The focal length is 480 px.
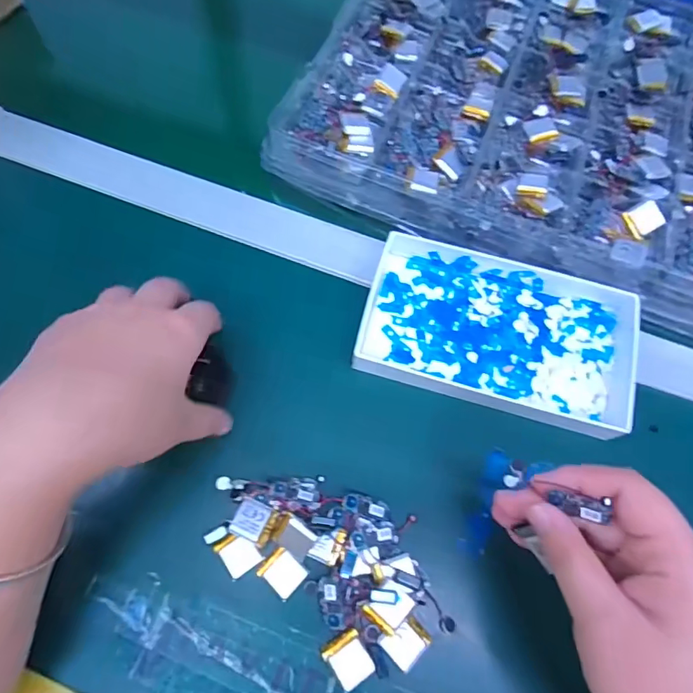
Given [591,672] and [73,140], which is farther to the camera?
[73,140]

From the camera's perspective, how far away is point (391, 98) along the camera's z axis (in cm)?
37.2

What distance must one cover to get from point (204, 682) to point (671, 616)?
0.225 m

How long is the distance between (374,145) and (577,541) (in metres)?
0.283

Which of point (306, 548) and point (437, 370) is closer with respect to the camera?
point (306, 548)

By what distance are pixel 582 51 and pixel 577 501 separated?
0.393 m

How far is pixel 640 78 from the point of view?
15.95 inches

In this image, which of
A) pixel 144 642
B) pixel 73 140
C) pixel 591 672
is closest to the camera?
pixel 591 672

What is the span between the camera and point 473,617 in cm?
30.5

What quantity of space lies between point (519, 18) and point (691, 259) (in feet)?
0.835

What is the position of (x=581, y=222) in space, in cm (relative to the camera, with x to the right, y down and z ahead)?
(16.6, -8.8, 34.2)

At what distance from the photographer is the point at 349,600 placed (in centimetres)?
26.8

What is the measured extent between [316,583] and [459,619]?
0.343ft

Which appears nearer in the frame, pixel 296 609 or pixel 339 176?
pixel 296 609

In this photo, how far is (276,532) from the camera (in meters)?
0.275

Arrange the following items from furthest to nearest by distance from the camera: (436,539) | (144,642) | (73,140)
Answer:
(73,140)
(436,539)
(144,642)

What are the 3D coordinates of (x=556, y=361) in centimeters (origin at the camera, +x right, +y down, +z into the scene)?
(14.4, 1.0, 33.0)

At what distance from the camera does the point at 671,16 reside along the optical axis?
0.432 meters

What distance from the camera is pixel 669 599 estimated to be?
191mm

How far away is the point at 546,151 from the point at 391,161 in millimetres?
121

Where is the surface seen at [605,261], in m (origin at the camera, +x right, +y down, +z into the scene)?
(0.178, -0.058, 0.332)

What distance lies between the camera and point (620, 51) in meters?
0.415

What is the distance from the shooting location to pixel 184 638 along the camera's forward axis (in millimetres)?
261
